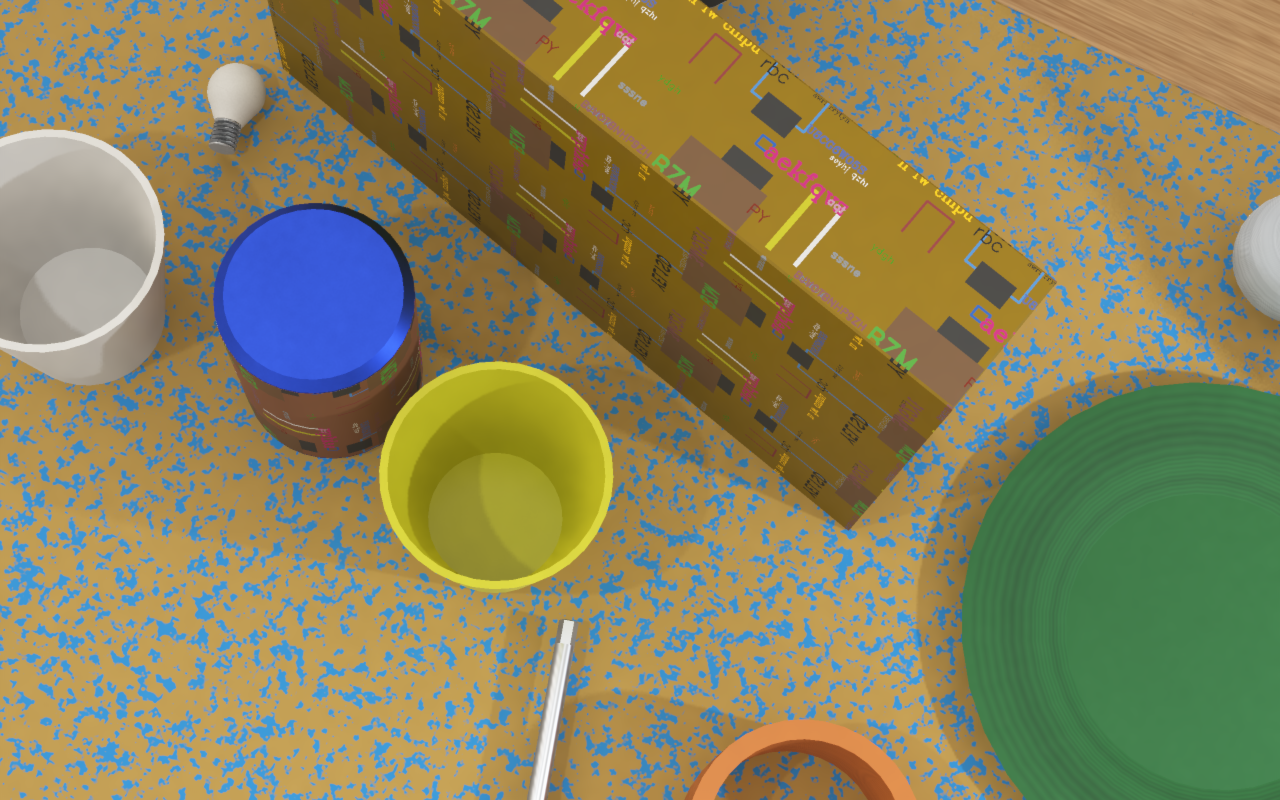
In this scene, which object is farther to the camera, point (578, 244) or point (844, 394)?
point (578, 244)

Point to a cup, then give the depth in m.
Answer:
[496, 475], 0.847 m

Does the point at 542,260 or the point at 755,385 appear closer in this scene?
the point at 755,385

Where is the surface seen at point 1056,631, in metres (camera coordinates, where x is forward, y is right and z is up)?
(0.845, 0.172, -0.096)

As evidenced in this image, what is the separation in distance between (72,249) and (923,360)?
0.385 metres

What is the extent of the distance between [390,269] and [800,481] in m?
0.200

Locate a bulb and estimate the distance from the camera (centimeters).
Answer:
(233, 103), 86.3 centimeters

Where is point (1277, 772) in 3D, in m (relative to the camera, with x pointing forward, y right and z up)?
(0.838, 0.262, -0.153)

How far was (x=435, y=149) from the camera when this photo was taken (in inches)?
32.68

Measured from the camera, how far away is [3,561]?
0.826 metres

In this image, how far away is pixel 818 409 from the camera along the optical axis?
757mm

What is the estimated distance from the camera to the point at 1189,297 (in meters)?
0.895

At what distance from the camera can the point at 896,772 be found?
78.3 cm

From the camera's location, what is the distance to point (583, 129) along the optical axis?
695mm

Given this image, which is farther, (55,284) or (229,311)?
(55,284)

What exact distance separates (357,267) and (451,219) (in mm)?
129

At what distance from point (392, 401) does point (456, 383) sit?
37 millimetres

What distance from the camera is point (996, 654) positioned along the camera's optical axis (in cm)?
83.4

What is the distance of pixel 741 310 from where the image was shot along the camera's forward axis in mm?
730
